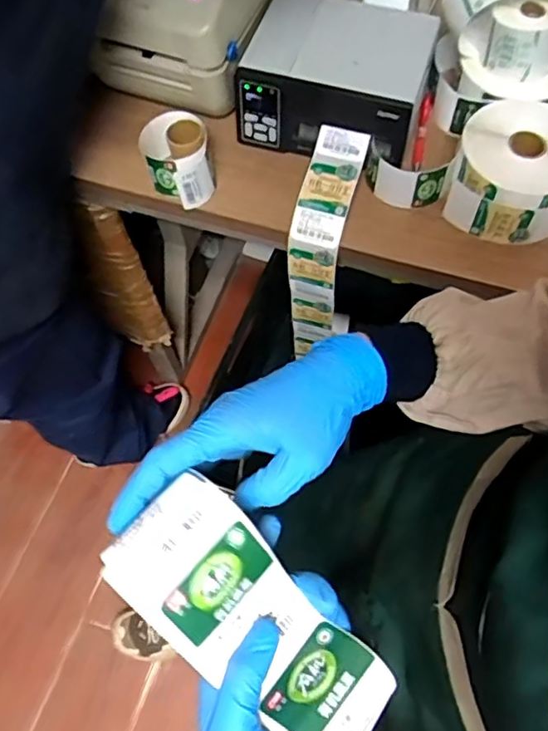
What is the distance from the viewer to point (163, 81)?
768 mm

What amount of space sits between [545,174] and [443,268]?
0.505ft

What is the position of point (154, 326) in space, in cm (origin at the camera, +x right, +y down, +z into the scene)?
(-23.5, -7.9, 118.4)

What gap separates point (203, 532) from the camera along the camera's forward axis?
0.32 m

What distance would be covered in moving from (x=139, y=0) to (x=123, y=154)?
0.601 feet

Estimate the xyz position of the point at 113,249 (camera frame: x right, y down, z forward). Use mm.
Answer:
(-256, -187, 966)

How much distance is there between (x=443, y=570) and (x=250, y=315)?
36.71 inches

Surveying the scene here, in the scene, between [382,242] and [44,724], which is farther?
[44,724]

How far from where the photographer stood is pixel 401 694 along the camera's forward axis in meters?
0.50

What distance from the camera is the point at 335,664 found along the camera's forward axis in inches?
12.84

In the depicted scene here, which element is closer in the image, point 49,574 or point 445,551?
point 445,551

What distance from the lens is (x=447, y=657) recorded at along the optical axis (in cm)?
44.0

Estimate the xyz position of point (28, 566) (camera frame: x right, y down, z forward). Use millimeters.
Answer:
(-579, 480, 1435)

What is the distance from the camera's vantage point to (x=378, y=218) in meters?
0.72

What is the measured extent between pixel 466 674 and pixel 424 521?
0.458 ft

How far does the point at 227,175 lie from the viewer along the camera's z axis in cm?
77.5

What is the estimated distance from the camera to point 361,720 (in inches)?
12.30

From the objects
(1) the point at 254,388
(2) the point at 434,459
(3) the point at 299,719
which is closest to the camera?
(3) the point at 299,719

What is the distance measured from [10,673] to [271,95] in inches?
54.05

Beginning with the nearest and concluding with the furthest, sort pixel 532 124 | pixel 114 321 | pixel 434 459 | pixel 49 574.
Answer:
pixel 434 459 < pixel 532 124 < pixel 114 321 < pixel 49 574

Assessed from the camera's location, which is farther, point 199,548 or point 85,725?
point 85,725

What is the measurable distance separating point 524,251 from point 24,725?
57.22 inches

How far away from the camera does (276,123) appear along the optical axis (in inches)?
29.68
